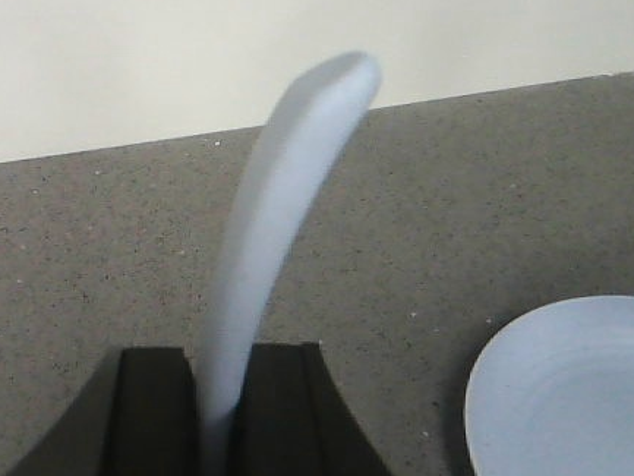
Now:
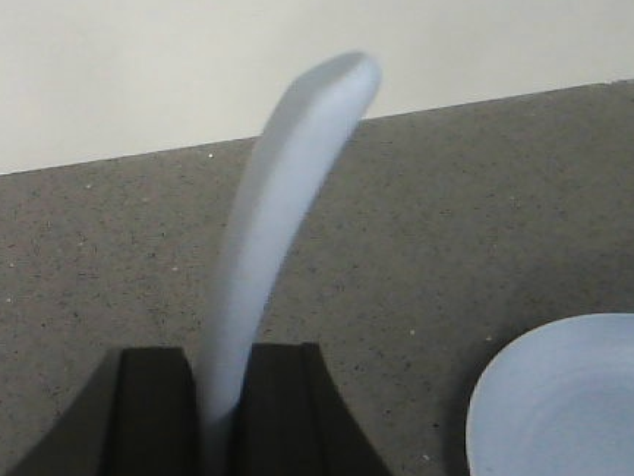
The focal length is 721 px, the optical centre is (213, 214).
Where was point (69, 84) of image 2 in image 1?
[79, 72]
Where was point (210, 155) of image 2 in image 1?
[217, 143]
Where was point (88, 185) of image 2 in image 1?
[97, 171]
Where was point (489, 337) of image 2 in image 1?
[489, 319]
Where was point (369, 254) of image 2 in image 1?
[372, 239]
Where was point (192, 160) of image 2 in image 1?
[199, 148]
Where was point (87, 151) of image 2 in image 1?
[95, 138]
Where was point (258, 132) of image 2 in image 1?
[264, 121]
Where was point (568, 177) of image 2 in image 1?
[570, 167]
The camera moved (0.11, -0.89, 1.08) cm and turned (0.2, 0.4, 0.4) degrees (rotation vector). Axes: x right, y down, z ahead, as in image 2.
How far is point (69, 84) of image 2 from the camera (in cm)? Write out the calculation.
In image 1: (79, 72)
Lens distortion: small
With the camera's turn undone = (79, 72) rotated by (-0.2, -0.4, -0.4) degrees = (73, 75)
Parallax in y = 75 - 84 = -9 px, too small to triangulate
Estimated depth ≈ 58.8 cm
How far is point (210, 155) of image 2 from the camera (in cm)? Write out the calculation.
In image 1: (217, 143)
Lens distortion: small
With the camera's turn undone = (217, 143) rotated by (-0.2, -0.4, -0.4) degrees = (211, 146)
Parallax in y = 146 - 155 = -9 px, too small to triangulate
Estimated depth ≈ 63.6 cm
